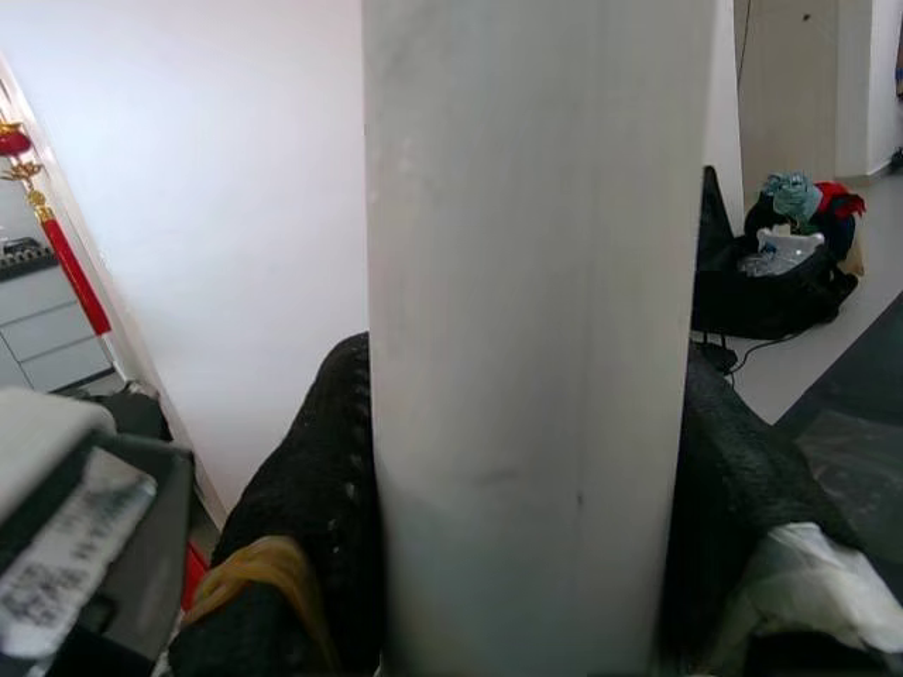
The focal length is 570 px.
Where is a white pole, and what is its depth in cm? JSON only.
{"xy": [534, 126], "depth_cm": 5.3}
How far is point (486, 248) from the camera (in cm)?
5.4
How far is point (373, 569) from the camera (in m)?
0.062
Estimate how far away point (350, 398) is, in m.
0.071
